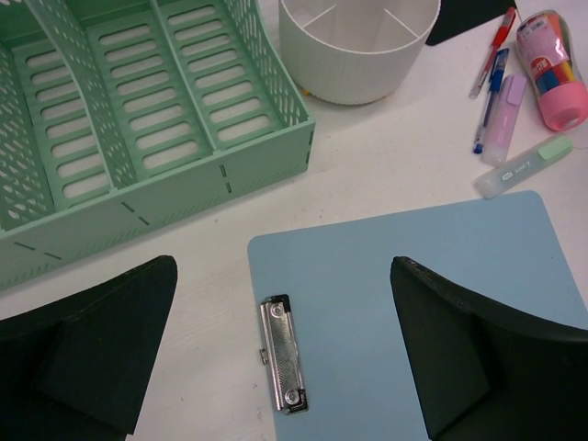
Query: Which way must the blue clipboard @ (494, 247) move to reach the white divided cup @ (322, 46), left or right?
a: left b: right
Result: a
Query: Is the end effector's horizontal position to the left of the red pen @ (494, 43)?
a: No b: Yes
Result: b
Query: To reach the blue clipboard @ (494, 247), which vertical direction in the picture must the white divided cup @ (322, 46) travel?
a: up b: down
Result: b
